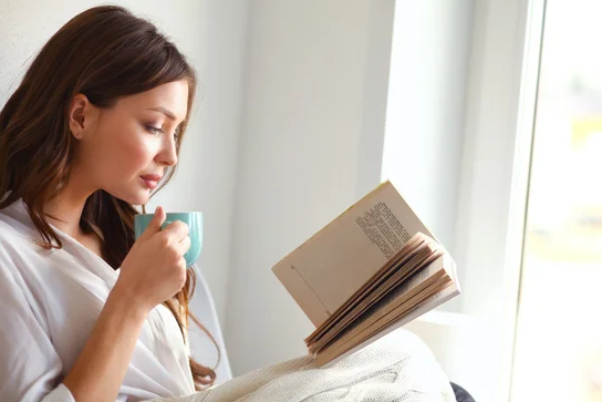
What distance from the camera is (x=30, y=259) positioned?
1.32m

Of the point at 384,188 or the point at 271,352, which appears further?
the point at 271,352

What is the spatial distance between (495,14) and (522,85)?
0.21 m

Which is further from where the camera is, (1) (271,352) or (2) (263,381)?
(1) (271,352)

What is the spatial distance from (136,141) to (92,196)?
0.28m

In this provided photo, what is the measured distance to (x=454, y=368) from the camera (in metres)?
1.89

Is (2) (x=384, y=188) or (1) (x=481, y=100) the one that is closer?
(2) (x=384, y=188)

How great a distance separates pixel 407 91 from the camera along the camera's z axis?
2.09 meters

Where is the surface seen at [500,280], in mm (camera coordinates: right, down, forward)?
(552, 220, 2286)

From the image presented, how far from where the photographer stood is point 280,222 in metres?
2.18

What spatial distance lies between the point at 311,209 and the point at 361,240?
0.83 metres

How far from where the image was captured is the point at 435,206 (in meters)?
2.28

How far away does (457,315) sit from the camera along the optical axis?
2080mm

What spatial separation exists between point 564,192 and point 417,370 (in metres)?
1.07

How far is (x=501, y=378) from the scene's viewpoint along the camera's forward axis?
90.6 inches

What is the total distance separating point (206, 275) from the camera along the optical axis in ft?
7.06

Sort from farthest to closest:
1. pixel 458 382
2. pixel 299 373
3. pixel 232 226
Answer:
pixel 232 226
pixel 458 382
pixel 299 373

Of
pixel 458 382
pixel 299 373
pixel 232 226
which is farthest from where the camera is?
pixel 232 226

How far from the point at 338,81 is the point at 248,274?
566 mm

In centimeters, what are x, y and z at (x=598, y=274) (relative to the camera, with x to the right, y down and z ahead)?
(77, 19, 215)

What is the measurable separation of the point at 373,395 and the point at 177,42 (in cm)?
106

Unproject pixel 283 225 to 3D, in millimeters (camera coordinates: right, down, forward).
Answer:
(-45, 64, 2177)

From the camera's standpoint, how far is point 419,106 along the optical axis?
85.2 inches
